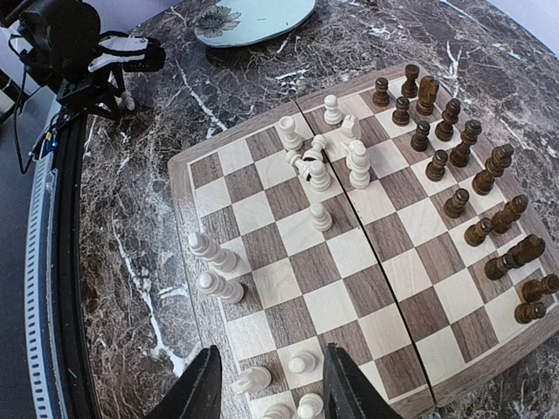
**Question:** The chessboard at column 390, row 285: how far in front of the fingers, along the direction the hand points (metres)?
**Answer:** Still 0.088 metres.

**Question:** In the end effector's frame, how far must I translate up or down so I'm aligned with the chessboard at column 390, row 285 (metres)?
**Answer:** Go 0.042 metres down.

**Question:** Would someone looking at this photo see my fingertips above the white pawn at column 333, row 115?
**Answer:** No.

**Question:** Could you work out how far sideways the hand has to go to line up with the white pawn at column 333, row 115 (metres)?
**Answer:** 0.053 metres right, roughly.

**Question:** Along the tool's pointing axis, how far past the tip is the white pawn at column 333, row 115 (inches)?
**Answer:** Still 7.8 inches.

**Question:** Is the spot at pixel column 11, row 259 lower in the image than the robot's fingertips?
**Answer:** No.

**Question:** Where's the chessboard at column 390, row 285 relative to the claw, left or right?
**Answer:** That's right.

